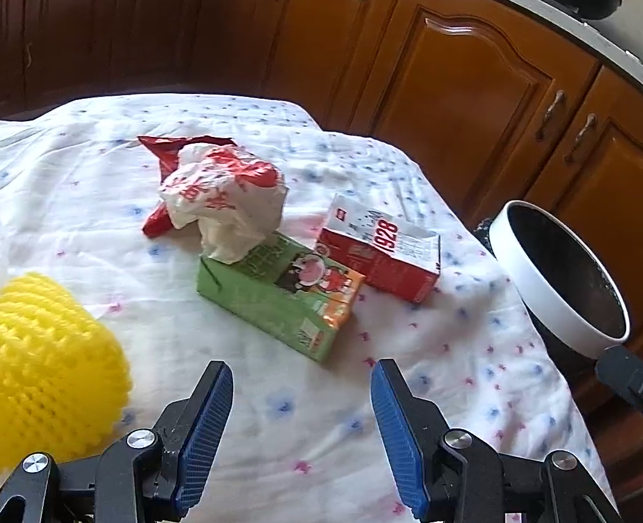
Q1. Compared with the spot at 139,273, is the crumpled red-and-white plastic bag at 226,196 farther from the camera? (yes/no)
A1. no

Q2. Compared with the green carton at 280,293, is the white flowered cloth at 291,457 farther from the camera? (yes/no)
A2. no

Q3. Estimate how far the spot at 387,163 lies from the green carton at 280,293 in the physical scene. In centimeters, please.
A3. 25.0 cm

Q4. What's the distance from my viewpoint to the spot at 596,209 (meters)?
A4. 0.545 m

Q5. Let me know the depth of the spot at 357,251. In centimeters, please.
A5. 23.9 cm

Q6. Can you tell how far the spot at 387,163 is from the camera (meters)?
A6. 0.389 m

